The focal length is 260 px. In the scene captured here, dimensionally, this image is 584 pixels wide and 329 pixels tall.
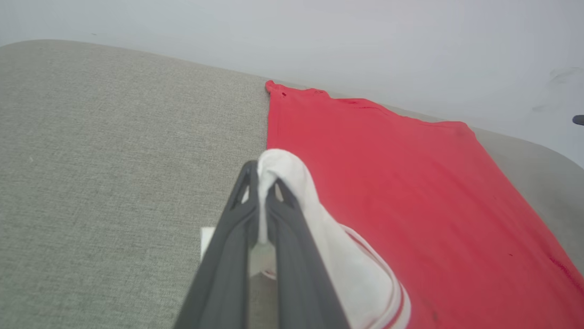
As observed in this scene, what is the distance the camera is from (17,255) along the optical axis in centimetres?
15.3

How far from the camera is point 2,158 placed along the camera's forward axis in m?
0.190

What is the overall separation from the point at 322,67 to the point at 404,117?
0.248 meters

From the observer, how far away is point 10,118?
0.719 feet

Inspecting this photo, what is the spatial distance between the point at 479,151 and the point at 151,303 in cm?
46.5

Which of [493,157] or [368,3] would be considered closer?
[493,157]

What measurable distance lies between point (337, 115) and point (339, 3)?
0.924 feet

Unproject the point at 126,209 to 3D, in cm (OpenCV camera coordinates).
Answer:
(-12.8, 3.5, 19.3)

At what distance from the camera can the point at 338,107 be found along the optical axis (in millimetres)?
400

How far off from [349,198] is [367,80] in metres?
0.447

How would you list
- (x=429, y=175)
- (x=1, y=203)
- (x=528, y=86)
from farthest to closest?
(x=528, y=86) → (x=429, y=175) → (x=1, y=203)

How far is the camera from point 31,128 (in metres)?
0.217

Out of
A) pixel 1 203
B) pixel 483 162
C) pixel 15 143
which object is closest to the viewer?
pixel 1 203

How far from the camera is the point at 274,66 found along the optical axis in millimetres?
588

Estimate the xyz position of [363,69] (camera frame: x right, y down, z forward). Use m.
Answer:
(0.167, -0.224, 0.604)

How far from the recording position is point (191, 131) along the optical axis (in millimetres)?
269

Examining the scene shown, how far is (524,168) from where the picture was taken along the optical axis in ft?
1.414

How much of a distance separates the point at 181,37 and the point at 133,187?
45.1 cm

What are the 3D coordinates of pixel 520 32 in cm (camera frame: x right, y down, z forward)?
(50.6, -29.1, 56.1)

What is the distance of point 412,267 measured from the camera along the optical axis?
0.232 m

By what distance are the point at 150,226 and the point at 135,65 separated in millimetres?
271

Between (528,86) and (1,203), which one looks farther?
(528,86)

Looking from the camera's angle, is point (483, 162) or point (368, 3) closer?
point (483, 162)
